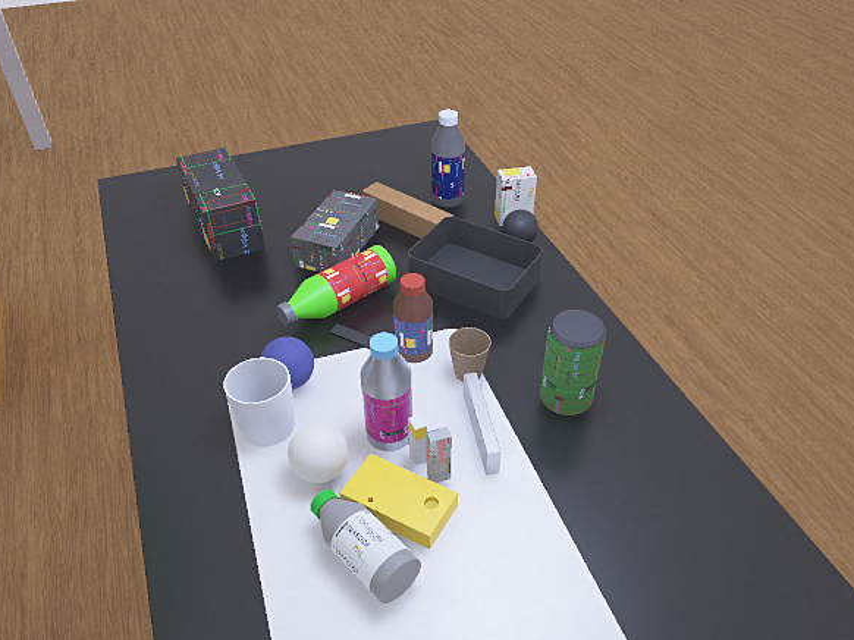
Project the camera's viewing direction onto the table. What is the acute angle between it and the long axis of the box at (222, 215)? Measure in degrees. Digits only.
25
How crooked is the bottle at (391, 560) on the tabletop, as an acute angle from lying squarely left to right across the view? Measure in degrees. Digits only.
48
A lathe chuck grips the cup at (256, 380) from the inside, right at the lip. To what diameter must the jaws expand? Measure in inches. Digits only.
3
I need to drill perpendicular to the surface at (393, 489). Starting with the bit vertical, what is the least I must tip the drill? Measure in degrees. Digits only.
0
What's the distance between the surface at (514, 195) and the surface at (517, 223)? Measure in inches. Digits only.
3
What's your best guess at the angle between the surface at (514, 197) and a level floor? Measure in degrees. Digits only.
90
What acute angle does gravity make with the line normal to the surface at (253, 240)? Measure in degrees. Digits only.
90
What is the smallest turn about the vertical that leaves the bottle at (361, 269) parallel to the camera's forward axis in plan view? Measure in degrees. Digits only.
49
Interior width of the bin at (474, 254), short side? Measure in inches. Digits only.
5
